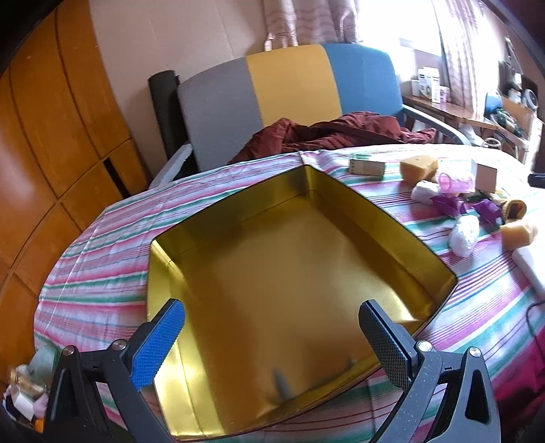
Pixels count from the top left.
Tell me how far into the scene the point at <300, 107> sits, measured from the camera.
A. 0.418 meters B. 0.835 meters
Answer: B
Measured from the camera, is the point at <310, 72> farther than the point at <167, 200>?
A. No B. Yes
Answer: B
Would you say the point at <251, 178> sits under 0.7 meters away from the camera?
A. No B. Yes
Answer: B
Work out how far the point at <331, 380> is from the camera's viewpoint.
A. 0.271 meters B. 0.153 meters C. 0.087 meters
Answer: B
